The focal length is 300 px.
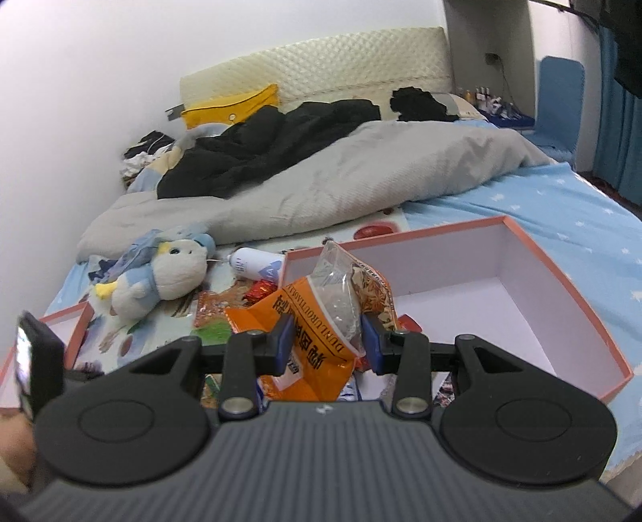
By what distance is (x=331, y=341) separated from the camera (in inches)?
5.13

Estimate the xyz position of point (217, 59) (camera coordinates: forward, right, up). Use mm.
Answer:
(1623, -739, 1290)

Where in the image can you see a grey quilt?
(341, 181)

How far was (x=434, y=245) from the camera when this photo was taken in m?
0.41

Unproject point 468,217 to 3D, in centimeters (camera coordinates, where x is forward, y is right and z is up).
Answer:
(58.6, 30.5, 6.9)

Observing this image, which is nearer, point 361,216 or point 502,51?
point 361,216

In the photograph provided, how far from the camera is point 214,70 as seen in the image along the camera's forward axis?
63.48 inches

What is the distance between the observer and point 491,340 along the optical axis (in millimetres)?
349

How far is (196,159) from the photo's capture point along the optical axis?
2.599ft

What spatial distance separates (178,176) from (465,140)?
0.82 m

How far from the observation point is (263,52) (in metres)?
1.57

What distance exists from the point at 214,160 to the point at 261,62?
1229 millimetres

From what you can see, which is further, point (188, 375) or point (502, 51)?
point (502, 51)

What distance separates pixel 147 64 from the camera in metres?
1.57

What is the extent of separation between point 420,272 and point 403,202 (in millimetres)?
284

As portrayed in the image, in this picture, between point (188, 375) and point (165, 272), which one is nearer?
point (188, 375)

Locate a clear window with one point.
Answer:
(338, 303)

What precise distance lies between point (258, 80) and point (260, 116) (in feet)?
3.33

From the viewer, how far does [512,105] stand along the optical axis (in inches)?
59.98
